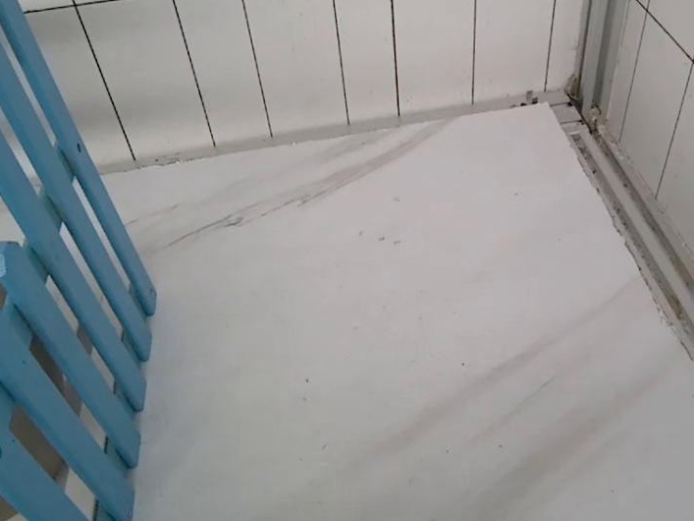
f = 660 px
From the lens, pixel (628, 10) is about 0.57 metres away.
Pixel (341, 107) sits 0.65 metres from the camera.
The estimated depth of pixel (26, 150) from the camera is 0.35 metres.
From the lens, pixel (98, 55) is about 0.59 metres away.
